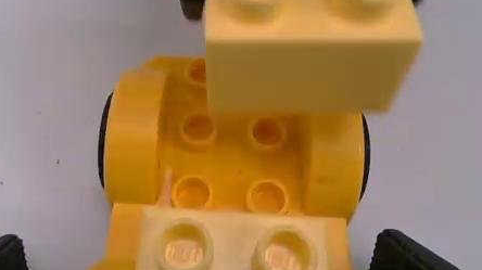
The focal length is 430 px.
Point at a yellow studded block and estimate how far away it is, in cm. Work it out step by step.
Position in the image: (313, 28)
Opposite edges: (204, 13), (412, 6)
Size in the image = sqrt((412 - 204)^2 + (13 - 6)^2) = 208 px
True size ≈ 3.2 cm
Depth = focal length * true size / size in the image = 430 * 3.2 / 208 = 6.6 cm
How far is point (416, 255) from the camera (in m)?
0.076
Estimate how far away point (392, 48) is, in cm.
6.3
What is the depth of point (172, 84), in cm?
10.7
